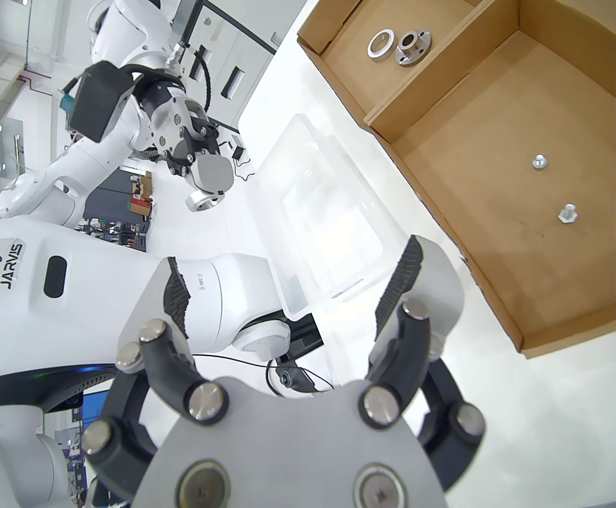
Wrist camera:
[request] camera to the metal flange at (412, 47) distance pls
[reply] 32 cm.
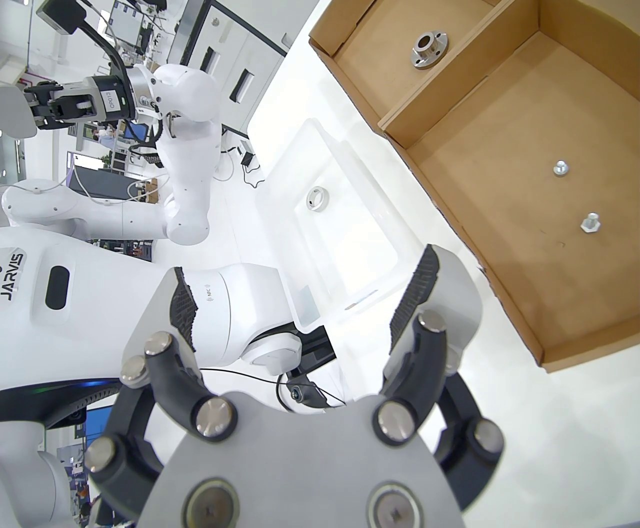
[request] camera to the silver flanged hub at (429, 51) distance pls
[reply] 33 cm.
